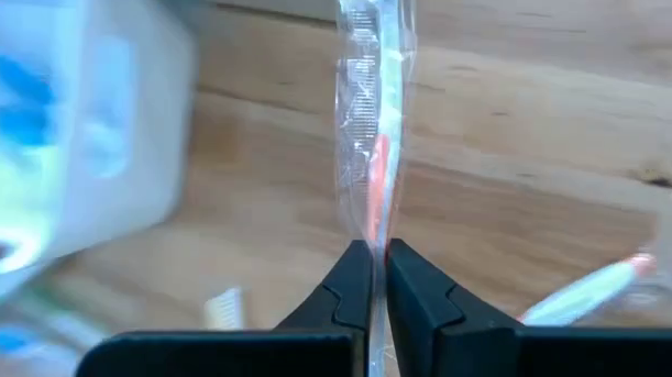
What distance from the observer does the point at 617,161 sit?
0.161 metres

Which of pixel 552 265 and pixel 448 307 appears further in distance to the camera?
pixel 552 265

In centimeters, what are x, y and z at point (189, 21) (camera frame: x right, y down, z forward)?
(-8.4, -9.6, 20.7)

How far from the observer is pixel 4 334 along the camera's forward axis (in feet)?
0.764

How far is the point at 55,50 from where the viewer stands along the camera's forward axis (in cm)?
21.4

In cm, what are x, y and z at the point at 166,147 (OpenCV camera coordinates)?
(-9.1, -2.2, 19.5)

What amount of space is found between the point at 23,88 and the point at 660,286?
0.348 m

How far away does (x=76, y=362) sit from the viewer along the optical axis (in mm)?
223

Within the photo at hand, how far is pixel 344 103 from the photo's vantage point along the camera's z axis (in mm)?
188

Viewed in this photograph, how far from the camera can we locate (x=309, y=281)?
0.193 m

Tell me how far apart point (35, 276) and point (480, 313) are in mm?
276

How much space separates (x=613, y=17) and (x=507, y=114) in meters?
0.064

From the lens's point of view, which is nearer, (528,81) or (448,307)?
(448,307)

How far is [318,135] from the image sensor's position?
19.2 cm

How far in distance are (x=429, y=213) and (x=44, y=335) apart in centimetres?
24.8

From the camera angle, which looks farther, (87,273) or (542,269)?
(87,273)

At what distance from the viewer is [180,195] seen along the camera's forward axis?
209 mm
